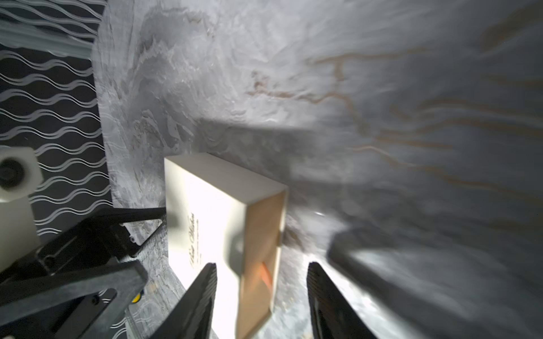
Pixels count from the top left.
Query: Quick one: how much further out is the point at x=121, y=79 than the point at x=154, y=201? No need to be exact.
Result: 0.04 meters
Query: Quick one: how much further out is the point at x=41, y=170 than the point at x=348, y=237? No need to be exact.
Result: 0.40 meters
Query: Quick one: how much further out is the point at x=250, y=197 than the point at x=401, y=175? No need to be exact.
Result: 0.02 meters
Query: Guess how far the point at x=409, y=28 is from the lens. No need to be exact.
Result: 0.07 meters
